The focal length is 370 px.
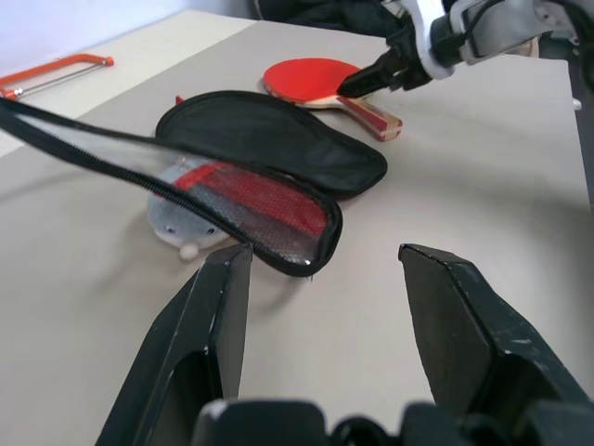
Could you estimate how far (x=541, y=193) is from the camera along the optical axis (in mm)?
342

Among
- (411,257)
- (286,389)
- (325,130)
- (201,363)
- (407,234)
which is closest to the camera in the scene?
(201,363)

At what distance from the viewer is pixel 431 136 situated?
16.58 inches

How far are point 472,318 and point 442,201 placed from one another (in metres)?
0.293

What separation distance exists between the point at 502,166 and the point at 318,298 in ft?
0.824

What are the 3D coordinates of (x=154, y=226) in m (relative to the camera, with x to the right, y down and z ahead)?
(-0.109, 0.002, 0.283)

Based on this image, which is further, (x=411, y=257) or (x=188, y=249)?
(x=188, y=249)

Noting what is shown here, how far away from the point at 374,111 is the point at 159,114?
0.276 m

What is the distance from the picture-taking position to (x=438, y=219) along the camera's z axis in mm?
319

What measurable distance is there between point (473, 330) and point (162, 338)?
5.4cm

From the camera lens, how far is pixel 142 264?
28.9 cm

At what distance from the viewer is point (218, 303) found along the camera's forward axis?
0.067m

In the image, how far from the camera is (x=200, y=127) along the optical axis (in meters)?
0.432

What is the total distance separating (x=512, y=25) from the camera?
301 millimetres

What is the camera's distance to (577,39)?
0.899ft

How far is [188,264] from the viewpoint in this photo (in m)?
0.288

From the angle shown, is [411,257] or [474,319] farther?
[411,257]

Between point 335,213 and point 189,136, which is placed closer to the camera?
point 335,213

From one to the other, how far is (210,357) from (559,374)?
0.187 ft

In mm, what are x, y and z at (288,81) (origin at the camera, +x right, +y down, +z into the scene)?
(-12, -201, 515)

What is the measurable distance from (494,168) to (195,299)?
0.382 m

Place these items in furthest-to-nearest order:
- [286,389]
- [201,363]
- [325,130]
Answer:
1. [325,130]
2. [286,389]
3. [201,363]

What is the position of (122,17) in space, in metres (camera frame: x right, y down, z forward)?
(-0.352, -0.421, 0.737)
